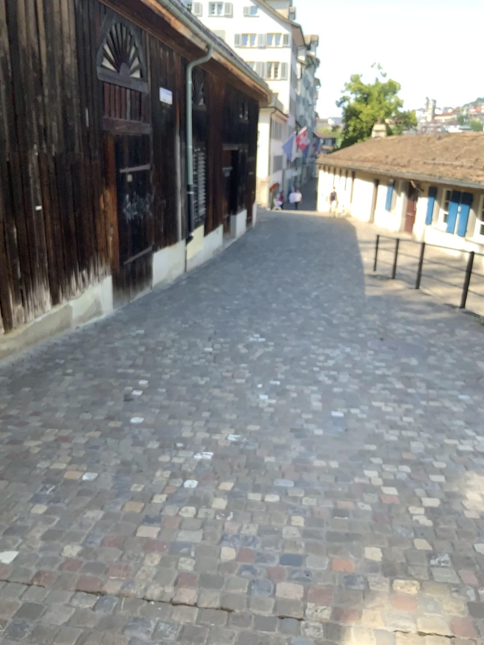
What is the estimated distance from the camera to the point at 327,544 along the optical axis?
2.51 meters

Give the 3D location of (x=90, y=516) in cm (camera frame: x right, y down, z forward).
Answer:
(-76, 98, 272)

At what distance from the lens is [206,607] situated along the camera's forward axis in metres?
2.10

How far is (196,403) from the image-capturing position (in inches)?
173

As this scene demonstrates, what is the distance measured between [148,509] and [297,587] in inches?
36.4

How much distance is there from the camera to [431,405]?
4.50 m

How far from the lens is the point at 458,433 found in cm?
393

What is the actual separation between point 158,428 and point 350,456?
1345 millimetres

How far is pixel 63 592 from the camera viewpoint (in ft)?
7.17

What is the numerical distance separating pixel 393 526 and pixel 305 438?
113cm

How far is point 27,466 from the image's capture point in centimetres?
323

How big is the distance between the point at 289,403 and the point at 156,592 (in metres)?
2.42

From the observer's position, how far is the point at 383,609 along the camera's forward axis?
6.90ft

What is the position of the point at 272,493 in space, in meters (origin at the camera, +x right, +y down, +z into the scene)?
(0.16, 0.94, 2.96)

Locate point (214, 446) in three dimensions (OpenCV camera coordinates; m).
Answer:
(-0.19, 0.83, 3.59)

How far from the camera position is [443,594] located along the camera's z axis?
220cm
